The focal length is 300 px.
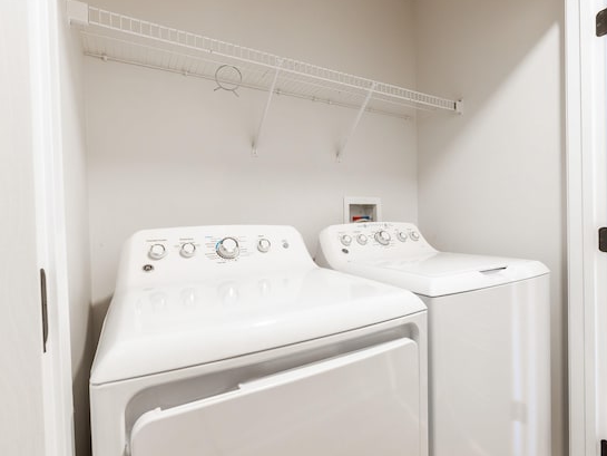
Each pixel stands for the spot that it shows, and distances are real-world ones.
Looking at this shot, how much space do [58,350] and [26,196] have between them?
0.23 m

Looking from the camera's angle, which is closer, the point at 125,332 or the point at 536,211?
the point at 125,332

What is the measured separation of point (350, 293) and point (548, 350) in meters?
0.86

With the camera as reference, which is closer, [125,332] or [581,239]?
[125,332]

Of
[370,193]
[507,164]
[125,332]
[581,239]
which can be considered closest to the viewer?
[125,332]

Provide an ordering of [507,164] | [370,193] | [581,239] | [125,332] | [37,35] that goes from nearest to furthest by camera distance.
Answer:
1. [37,35]
2. [125,332]
3. [581,239]
4. [507,164]
5. [370,193]

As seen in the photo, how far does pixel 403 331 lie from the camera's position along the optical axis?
79 cm

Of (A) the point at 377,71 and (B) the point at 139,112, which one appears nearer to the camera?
(B) the point at 139,112

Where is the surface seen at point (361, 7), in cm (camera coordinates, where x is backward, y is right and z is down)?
(-177, 34, -129)

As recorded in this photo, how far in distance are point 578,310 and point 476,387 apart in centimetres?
62

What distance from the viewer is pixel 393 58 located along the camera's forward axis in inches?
74.3

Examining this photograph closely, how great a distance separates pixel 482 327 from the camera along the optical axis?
0.88 metres

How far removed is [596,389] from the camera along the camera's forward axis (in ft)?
3.53

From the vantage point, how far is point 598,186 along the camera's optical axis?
1.08 metres

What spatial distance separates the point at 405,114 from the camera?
75.2 inches

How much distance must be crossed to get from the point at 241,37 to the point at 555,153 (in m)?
1.48

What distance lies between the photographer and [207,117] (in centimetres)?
137

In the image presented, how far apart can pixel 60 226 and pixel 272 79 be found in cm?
120

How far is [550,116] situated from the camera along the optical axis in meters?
1.25

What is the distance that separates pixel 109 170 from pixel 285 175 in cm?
75

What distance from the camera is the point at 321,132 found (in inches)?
64.4

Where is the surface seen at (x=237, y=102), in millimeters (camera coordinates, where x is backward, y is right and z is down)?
(-1430, -306, -589)

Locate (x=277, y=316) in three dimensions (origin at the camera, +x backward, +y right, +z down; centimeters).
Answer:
(-63, -5, 18)
